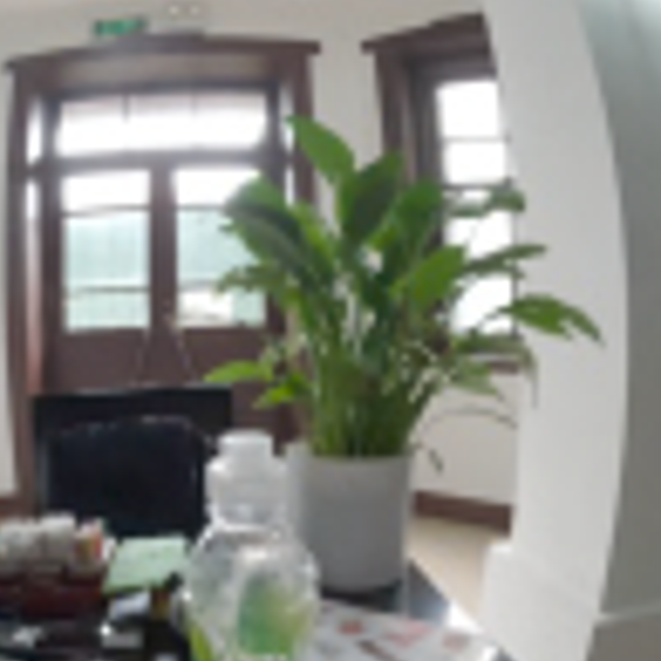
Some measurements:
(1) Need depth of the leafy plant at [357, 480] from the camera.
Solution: 0.638 meters
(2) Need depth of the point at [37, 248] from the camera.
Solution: 3.353 meters
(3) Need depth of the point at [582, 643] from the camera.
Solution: 1.104 meters
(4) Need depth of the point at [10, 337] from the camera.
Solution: 3.122 meters
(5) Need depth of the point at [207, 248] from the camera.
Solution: 3.732 meters
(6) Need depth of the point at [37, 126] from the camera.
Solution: 3.320 meters
